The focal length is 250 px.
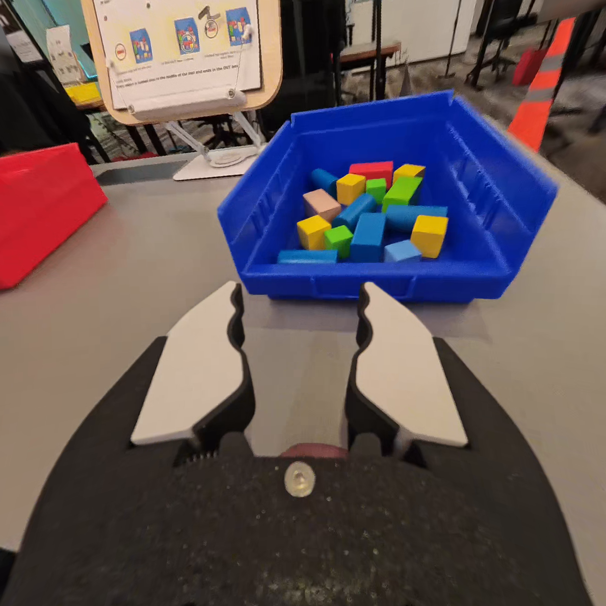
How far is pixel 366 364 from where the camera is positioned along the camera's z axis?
0.079m

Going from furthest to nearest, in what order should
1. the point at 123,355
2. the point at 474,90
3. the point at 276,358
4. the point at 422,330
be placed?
the point at 474,90, the point at 123,355, the point at 276,358, the point at 422,330

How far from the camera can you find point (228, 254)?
33.4 cm

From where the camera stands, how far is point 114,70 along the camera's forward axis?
1.457ft

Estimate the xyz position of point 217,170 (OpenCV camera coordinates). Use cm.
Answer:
(-18.6, -28.9, 55.3)

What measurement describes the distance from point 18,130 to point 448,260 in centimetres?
159.5

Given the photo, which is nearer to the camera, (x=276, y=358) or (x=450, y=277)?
(x=450, y=277)

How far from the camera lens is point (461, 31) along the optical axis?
4.326 metres

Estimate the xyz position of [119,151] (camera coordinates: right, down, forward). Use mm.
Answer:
(-2252, -1857, 3120)

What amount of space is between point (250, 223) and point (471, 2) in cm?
650.0

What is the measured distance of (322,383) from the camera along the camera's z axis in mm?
194

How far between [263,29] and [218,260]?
0.364 meters

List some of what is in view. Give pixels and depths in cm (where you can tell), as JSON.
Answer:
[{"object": "orange cone", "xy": [541, 92], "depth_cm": 127.4}, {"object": "stand", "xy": [184, 58], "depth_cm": 41.2}, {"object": "blue bin", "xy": [391, 285]}, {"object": "small light blue block", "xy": [401, 252], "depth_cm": 24.0}]

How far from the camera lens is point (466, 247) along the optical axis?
0.234m

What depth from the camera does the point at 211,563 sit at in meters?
0.039

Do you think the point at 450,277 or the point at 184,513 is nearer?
the point at 184,513

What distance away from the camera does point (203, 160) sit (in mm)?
617

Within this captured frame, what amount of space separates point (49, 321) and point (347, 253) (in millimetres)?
351
